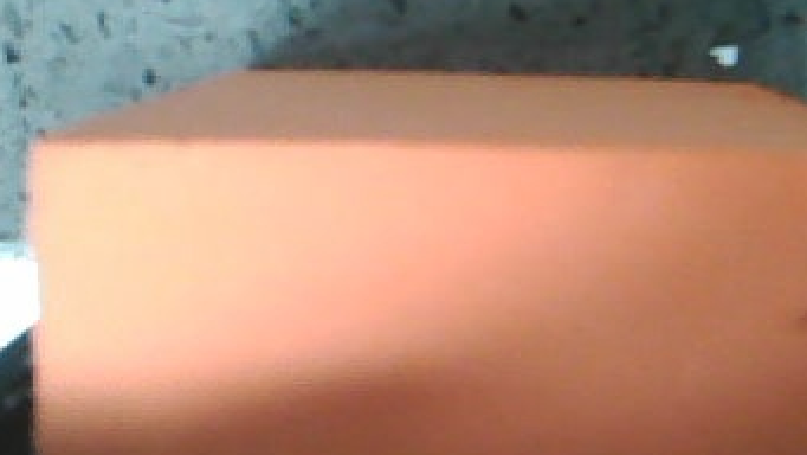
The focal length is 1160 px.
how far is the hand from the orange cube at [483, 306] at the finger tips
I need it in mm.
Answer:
42 mm
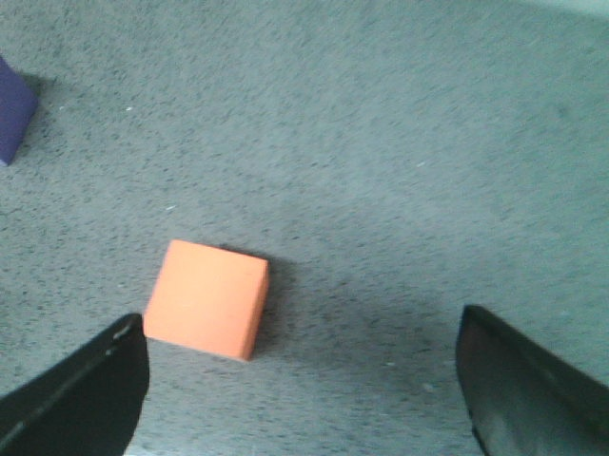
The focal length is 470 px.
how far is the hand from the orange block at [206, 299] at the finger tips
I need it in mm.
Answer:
174 mm
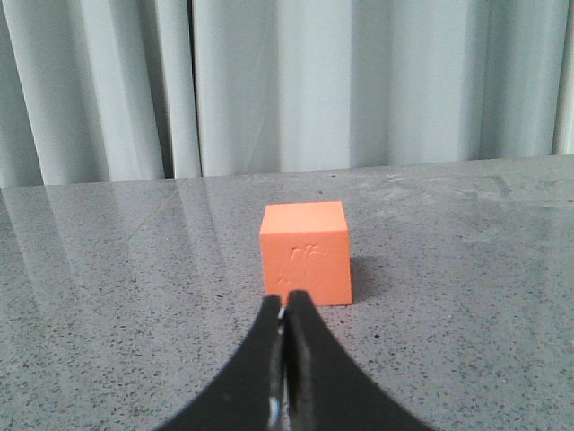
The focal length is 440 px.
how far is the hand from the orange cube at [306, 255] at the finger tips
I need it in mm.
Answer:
189 mm
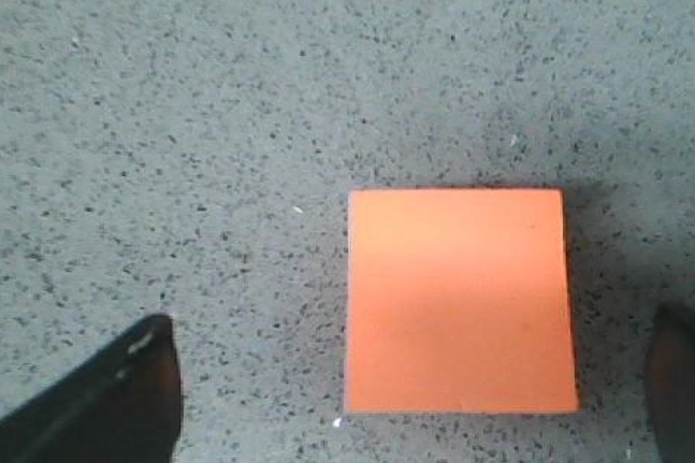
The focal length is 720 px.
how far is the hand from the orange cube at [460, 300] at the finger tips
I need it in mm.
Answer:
82 mm
